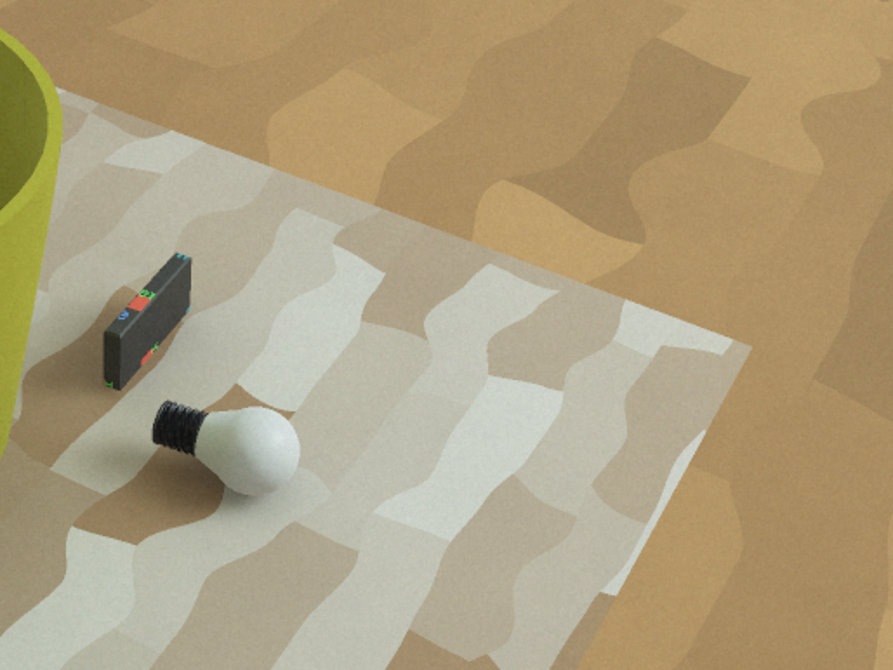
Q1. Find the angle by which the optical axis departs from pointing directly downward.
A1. 51 deg

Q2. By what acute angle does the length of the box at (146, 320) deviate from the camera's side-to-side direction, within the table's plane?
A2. 69 deg

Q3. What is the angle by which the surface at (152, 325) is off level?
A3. 90 deg

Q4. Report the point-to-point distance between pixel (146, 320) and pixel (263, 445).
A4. 3 in

